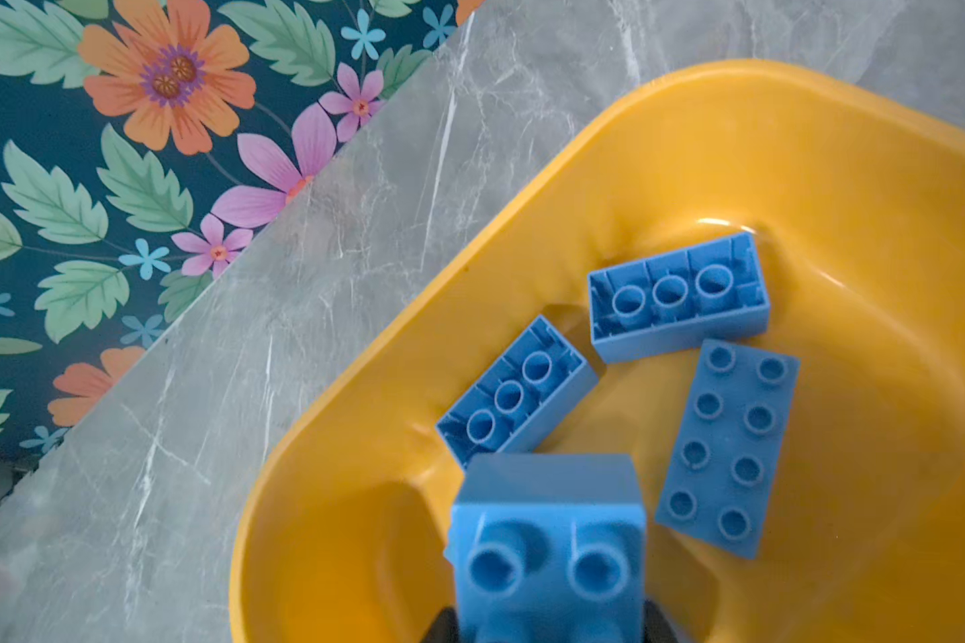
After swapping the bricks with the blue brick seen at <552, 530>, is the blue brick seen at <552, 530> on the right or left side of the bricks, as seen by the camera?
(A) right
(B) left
A
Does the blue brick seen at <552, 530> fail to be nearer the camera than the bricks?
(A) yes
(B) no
B
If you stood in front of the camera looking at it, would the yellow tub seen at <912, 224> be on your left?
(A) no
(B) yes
B
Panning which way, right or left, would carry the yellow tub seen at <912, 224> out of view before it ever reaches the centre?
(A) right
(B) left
B
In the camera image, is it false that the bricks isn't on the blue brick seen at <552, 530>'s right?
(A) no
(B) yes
B
